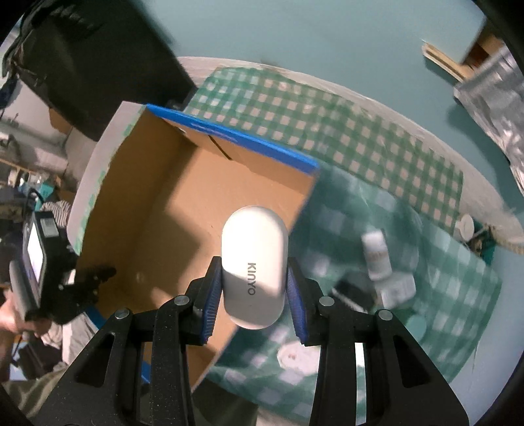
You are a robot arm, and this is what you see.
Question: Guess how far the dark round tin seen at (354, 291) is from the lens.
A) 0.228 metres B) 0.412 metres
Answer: A

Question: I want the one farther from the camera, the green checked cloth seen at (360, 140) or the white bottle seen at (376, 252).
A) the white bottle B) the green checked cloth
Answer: B

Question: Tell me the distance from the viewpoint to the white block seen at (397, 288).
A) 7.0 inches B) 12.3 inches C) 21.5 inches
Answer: A

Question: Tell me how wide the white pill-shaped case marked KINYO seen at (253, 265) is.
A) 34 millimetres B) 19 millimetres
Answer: A

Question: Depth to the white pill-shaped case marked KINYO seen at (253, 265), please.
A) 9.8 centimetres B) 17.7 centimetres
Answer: A

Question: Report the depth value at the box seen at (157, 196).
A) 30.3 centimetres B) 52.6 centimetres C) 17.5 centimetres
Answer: A

